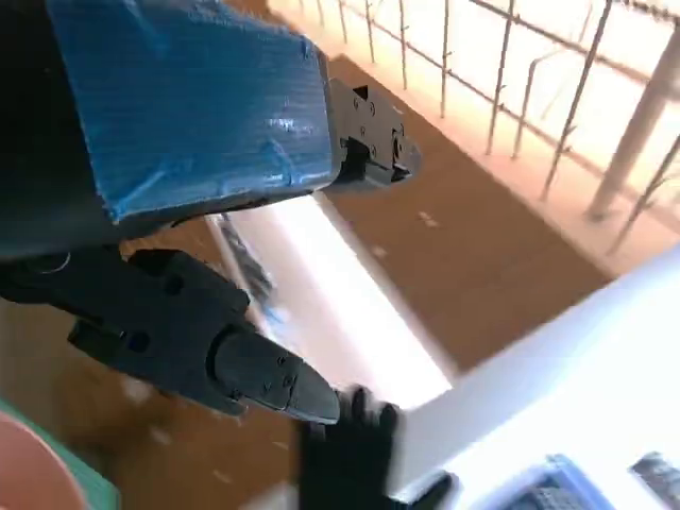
<question>How much is the distance from the spot at (341,328) to the bowl near (32,468)?
A: 1.2 meters
B: 0.8 meters
C: 0.6 meters
D: 1.7 meters</question>
<answer>D</answer>
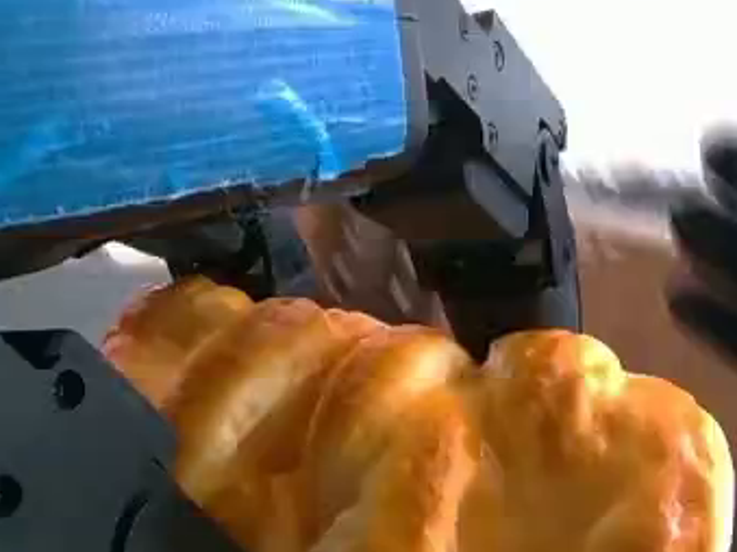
<question>How much is the distance from the spot at (670,135) to the spot at (677,361)?
A: 0.5 meters
B: 0.3 meters</question>
<answer>A</answer>
